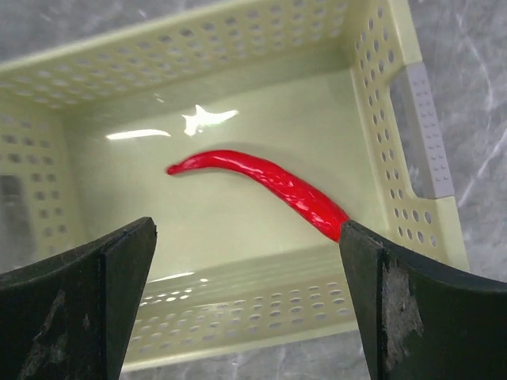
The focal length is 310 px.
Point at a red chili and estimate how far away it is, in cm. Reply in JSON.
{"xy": [310, 202], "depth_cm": 24.0}
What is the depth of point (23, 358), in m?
0.07
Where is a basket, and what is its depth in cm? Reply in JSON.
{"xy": [282, 82], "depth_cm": 26.3}
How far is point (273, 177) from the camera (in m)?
0.25
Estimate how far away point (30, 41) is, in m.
0.28
